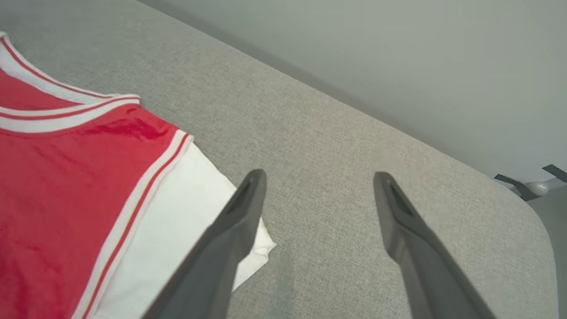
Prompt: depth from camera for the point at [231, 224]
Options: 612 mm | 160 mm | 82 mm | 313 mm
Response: 82 mm

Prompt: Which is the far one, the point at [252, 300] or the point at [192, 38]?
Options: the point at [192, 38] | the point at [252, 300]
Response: the point at [192, 38]

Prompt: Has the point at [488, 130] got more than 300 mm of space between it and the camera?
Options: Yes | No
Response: Yes

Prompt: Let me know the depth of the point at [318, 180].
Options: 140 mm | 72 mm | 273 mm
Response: 273 mm

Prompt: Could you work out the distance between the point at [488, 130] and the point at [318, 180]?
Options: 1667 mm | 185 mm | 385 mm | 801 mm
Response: 385 mm

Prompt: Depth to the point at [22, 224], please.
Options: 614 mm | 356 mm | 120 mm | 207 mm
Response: 207 mm

